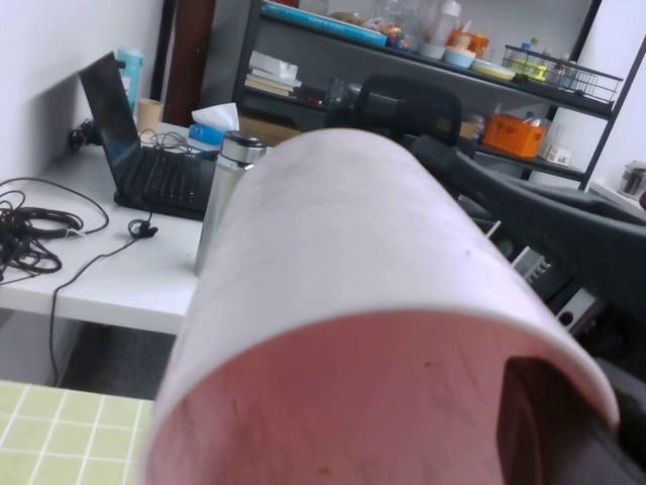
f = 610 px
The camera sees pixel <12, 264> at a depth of 0.88 metres.
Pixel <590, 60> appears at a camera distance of 2.24 metres.
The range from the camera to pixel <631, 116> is 2.30 metres.
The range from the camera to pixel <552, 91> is 2.24 metres.
